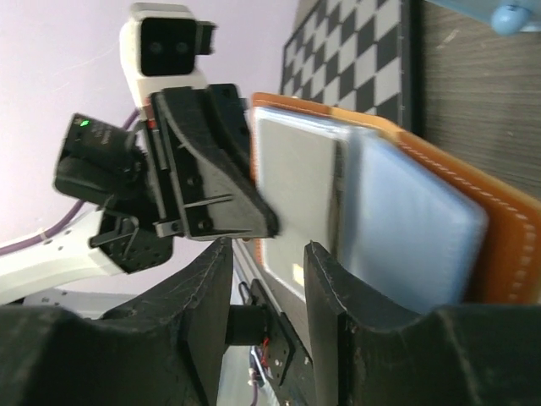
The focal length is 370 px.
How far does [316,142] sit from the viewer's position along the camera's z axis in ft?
0.486

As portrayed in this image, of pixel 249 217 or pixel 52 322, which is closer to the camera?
pixel 52 322

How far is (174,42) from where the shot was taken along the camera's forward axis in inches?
9.73

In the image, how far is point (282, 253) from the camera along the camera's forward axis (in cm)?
19.2

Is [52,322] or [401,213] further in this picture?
[401,213]

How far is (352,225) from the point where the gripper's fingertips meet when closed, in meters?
0.035

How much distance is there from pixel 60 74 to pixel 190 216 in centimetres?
58.7

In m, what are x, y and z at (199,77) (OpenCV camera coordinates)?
(-0.053, -0.093, 0.271)

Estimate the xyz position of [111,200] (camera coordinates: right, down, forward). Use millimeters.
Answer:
(-137, -3, 315)

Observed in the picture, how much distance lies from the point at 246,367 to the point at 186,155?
1.728 feet

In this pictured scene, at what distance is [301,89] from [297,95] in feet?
0.044

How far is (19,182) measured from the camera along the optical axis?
698 millimetres

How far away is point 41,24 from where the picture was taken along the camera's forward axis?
632mm

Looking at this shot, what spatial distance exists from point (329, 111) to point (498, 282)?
0.288ft

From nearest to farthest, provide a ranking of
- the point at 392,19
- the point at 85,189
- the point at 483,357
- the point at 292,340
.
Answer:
the point at 483,357
the point at 85,189
the point at 392,19
the point at 292,340

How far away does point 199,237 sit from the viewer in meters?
0.238

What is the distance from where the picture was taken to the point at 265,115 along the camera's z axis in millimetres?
170

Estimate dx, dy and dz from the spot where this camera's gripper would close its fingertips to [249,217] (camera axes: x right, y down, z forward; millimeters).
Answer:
(-10, -9, 49)

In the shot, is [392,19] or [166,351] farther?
[392,19]

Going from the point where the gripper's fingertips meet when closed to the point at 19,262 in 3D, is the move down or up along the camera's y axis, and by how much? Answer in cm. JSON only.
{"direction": "down", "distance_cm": 4.3}

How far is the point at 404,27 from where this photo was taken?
333mm

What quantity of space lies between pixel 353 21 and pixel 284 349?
0.431m

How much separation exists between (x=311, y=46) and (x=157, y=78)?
1.101ft

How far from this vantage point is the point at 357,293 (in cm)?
8.8

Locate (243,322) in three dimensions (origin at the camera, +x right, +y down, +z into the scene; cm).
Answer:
(-4.2, 18.2, 55.5)

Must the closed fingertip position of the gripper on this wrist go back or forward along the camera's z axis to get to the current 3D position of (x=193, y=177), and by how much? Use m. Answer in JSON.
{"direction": "forward", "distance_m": 0.090}

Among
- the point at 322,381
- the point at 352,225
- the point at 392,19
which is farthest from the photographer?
the point at 392,19
